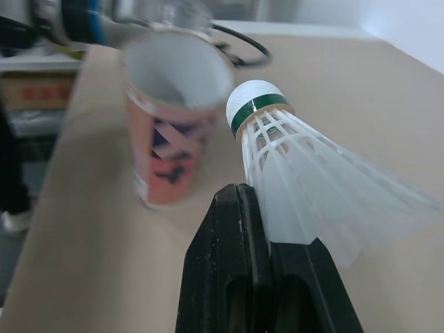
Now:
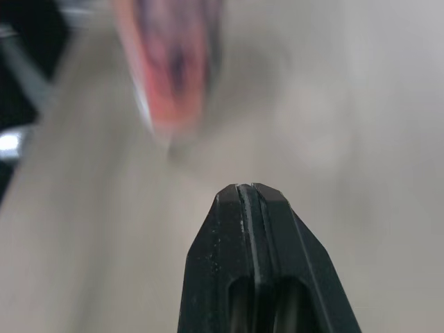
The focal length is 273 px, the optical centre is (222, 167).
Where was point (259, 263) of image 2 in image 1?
on the gripper
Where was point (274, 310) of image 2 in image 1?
on the gripper
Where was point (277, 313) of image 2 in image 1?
on the gripper
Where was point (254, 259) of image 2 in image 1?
on the gripper
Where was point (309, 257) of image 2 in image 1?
on the gripper
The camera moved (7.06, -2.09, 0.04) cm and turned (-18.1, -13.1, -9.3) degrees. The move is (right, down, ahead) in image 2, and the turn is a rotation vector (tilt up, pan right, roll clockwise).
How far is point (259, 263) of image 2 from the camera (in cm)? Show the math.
Same point in image 1: it moves with the camera, so can't triangulate
Depth by eye: about 5.9 cm
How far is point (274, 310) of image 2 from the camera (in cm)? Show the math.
Same point in image 1: it moves with the camera, so can't triangulate
Depth by eye: about 6.0 cm
